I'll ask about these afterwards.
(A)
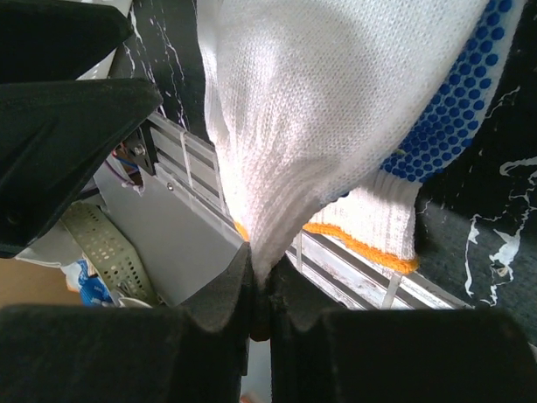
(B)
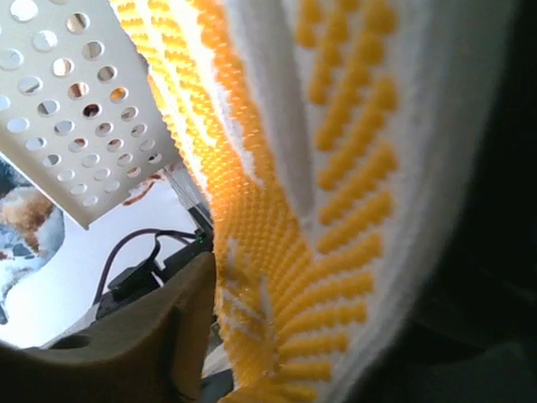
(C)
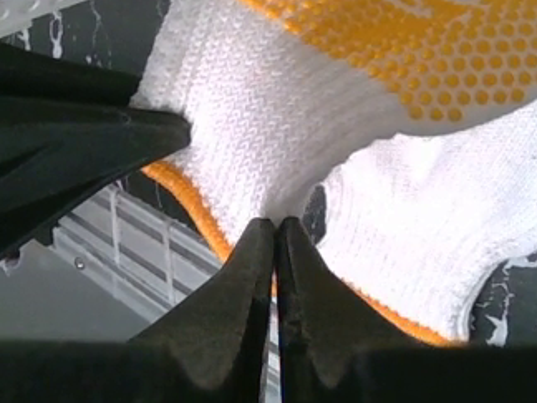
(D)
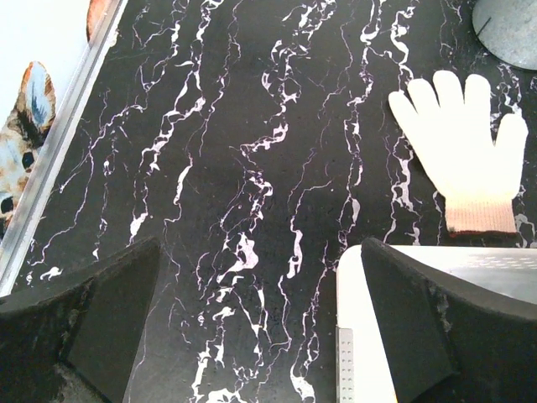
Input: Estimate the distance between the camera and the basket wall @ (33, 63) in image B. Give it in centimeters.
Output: Its depth is about 18.6 centimetres.
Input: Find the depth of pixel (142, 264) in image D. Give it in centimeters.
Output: It's roughly 12.8 centimetres from the lens.
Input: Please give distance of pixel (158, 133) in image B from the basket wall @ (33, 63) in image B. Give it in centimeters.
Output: Close to 8.6 centimetres.
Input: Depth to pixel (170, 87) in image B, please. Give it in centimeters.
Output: I'd estimate 11.0 centimetres.
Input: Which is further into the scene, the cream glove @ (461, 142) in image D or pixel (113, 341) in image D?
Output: My answer is the cream glove @ (461, 142) in image D.
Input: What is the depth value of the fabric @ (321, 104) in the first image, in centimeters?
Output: Roughly 10.5 centimetres from the viewpoint.
